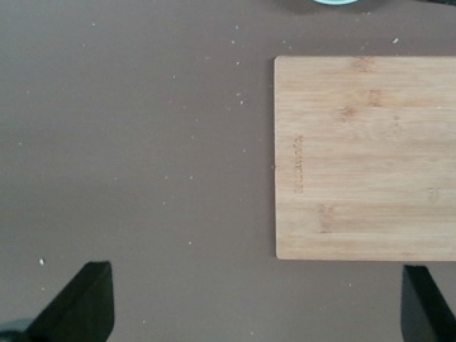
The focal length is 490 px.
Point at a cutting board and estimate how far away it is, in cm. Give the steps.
Location: (394, 160)
Opposite edges: (426, 57), (427, 260)
Size in the image = sqrt((427 - 426)^2 + (260 - 57)^2) = 203 px
Real size: about 23.6 cm
Depth = focal length * real size / size in the image = 490 * 23.6 / 203 = 57.0 cm
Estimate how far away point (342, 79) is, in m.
0.53
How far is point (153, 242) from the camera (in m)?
0.59
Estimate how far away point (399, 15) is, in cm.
53.4
